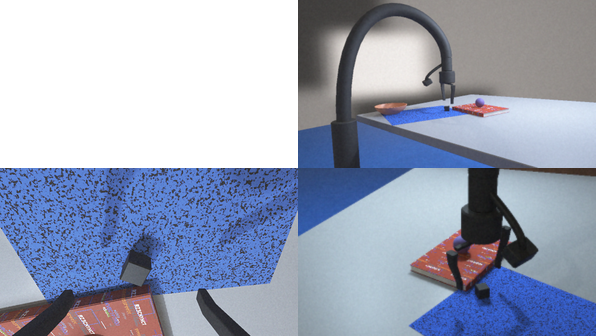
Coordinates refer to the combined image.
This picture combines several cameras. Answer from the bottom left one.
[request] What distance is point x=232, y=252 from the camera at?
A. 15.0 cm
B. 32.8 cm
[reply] A
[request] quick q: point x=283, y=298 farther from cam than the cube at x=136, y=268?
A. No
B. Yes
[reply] B
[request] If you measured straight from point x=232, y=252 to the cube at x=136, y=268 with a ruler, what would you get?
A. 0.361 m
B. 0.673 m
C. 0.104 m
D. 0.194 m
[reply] C
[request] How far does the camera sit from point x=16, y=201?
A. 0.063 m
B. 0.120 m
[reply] B
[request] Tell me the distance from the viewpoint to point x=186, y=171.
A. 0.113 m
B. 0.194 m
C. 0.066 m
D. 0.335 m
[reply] A
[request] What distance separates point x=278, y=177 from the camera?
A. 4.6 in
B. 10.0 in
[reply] A
